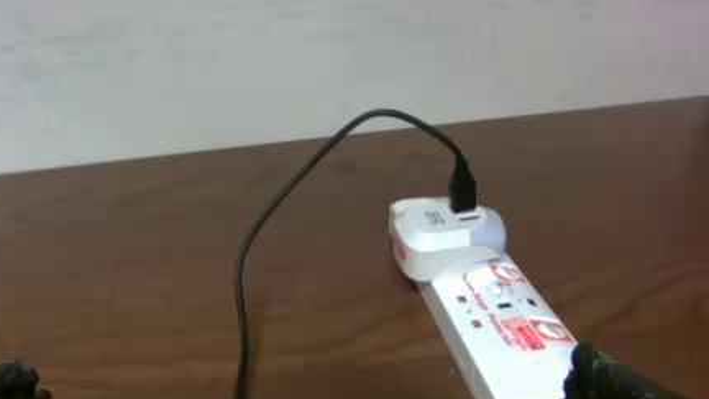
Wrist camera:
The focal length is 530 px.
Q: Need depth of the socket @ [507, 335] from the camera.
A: 304 mm
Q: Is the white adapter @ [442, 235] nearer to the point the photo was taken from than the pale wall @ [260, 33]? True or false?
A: true
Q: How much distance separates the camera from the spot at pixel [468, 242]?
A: 346 mm
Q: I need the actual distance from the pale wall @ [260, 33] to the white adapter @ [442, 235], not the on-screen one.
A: 332 mm
